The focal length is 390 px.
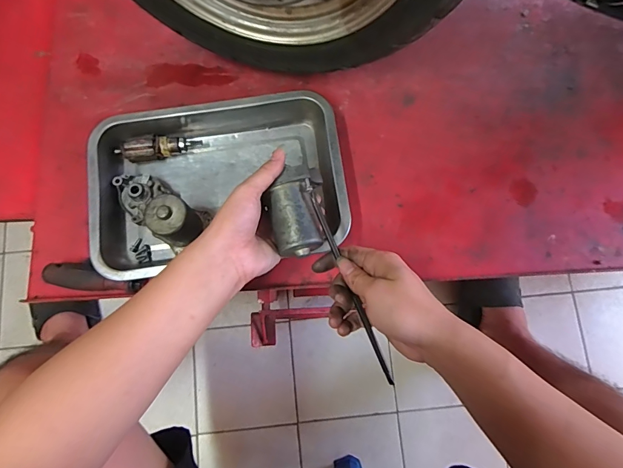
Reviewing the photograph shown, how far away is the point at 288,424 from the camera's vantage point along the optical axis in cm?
77.4

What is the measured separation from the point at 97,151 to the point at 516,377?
1.713 ft

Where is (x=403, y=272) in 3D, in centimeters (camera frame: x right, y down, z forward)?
(8.3, 3.5, 35.0)

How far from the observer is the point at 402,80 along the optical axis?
554mm

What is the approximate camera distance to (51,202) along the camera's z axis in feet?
1.722

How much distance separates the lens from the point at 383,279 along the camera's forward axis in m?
0.345

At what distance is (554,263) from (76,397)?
0.542 meters

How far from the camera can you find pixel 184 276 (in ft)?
1.139

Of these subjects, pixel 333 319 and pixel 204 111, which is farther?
pixel 204 111

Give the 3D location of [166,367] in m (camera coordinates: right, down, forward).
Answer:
(-0.125, 0.115, 0.335)

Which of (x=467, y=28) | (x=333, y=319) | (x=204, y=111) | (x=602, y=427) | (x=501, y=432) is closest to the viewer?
(x=602, y=427)

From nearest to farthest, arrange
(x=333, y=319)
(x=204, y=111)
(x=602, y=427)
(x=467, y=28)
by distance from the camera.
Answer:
(x=602, y=427) < (x=333, y=319) < (x=204, y=111) < (x=467, y=28)

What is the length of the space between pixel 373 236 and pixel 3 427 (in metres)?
0.404

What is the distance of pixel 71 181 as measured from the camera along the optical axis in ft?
1.719

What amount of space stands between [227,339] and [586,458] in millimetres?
656

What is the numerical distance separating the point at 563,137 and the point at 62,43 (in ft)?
2.416

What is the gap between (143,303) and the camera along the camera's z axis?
334mm

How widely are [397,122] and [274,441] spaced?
64.0 cm

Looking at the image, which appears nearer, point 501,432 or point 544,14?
point 501,432

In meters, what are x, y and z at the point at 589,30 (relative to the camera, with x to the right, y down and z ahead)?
(0.410, -0.300, 0.573)

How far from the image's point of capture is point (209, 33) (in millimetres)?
492

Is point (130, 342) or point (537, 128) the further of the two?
point (537, 128)

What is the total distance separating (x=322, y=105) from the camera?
492mm
